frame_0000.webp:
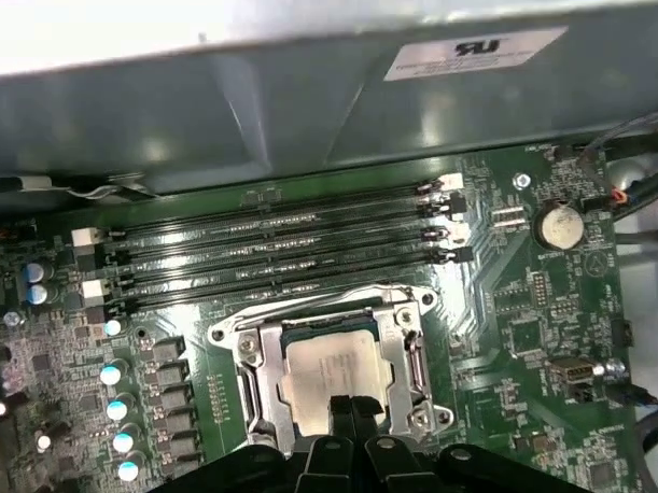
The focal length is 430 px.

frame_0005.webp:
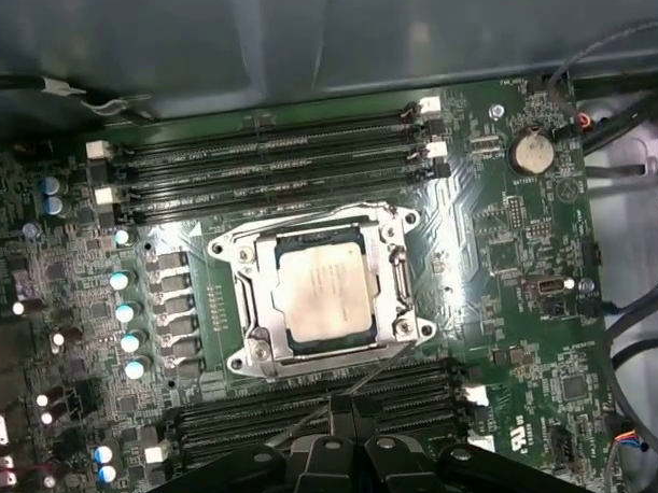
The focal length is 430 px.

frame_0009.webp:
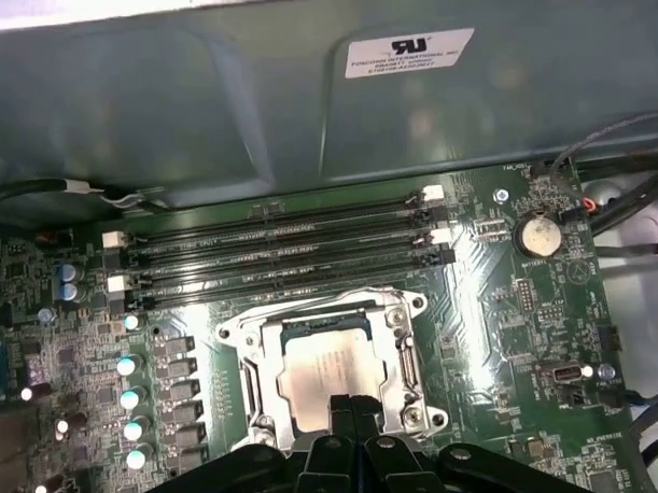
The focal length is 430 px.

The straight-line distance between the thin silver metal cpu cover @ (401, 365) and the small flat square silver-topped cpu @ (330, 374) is 3cm.
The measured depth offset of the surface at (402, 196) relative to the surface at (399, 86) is 9cm.
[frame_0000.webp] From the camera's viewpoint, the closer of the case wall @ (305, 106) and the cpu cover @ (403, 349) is the case wall.
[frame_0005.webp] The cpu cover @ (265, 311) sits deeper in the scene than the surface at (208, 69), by 4cm.
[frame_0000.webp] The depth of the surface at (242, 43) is 4cm.
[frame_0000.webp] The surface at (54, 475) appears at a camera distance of 18cm.
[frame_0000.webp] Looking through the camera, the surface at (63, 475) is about 18cm away.
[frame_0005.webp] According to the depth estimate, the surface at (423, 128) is 20cm from the camera.
